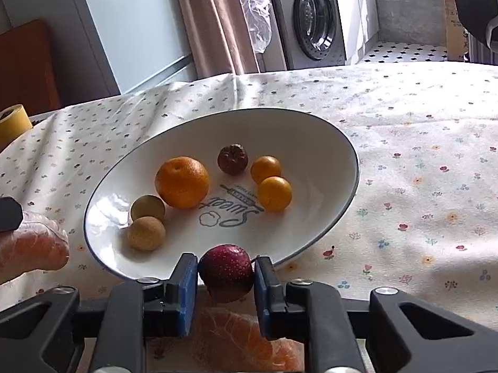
Estimate the dark red round fruit seen at (x=224, y=267)'s real width, not how big it looks in the image.

1.7cm

Give me the range from the camera to the white plate.

30.4cm

